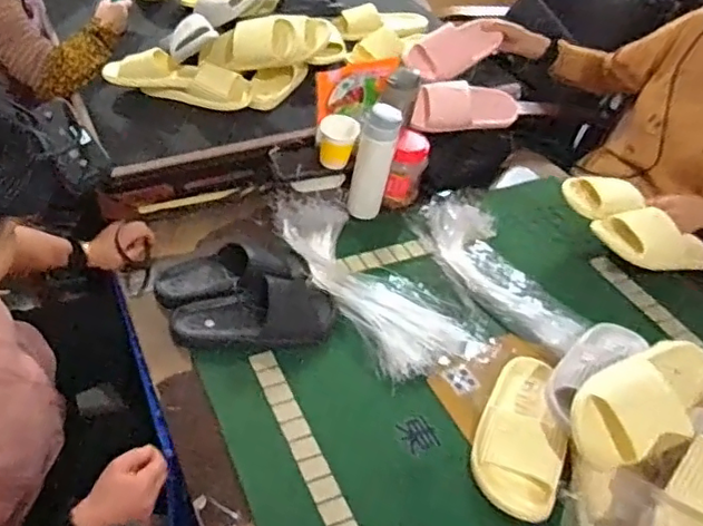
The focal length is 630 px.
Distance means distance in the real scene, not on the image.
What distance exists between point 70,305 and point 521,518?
760mm

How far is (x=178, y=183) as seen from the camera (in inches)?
44.48

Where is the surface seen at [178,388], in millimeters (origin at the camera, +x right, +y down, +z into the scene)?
(-258, 184, 907)

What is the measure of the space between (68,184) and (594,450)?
0.675 meters

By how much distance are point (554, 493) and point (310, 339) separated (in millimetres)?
366

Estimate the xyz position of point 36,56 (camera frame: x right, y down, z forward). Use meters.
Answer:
(-0.609, -0.401, 1.106)

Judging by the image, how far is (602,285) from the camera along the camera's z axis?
1.183 metres

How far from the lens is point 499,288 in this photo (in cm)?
111.5

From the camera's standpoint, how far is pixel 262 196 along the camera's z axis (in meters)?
1.193

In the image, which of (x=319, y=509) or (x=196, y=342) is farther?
(x=196, y=342)

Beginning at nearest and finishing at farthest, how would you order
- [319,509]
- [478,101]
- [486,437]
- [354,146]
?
1. [319,509]
2. [486,437]
3. [354,146]
4. [478,101]

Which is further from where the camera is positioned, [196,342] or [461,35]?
[461,35]

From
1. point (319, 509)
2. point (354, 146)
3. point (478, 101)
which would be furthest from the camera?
point (478, 101)

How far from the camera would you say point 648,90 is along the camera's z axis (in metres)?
1.313

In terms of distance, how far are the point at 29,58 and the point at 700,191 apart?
124.4cm

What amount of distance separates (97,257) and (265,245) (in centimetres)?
28.4

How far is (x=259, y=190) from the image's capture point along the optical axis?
1.198m

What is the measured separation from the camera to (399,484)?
2.885ft

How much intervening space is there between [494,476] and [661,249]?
0.467 m

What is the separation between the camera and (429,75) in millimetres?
1335

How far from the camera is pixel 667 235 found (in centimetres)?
110.4

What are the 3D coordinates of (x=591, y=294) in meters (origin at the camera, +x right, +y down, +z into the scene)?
(0.383, 0.049, 1.183)

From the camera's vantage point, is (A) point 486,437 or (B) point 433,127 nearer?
(A) point 486,437
